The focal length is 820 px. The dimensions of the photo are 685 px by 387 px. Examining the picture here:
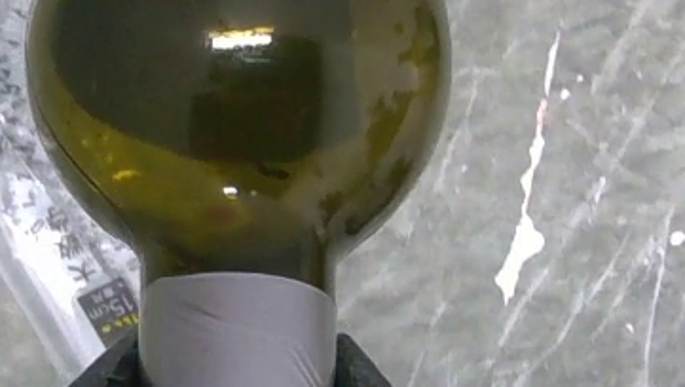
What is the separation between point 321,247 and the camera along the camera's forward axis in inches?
4.84

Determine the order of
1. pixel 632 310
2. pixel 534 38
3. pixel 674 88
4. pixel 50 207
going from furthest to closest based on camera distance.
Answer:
pixel 632 310, pixel 674 88, pixel 534 38, pixel 50 207

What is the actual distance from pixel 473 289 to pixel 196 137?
0.850ft

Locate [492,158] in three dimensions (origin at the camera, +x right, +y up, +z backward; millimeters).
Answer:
(60, 14, -342)

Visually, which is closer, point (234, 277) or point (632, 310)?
point (234, 277)

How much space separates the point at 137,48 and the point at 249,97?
0.056 ft

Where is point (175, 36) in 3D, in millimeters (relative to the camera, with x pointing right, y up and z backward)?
(-23, 21, -113)

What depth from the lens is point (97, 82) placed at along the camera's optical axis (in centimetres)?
11.5

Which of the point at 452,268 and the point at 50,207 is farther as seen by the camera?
the point at 452,268

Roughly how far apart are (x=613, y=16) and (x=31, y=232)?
0.24m

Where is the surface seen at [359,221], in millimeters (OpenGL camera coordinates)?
(2, -4, -128)

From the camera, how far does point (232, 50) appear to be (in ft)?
0.37

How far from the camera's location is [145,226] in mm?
118

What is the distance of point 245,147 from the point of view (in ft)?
0.37

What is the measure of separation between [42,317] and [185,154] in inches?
8.07

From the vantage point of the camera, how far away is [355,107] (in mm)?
120

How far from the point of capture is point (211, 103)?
11.2 centimetres

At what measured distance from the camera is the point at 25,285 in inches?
11.26

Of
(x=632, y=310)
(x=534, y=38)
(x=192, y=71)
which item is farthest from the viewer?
(x=632, y=310)

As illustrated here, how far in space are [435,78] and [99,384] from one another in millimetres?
70

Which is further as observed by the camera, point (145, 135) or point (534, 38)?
point (534, 38)

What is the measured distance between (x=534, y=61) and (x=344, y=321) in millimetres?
130

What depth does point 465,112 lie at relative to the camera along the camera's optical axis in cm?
33.3
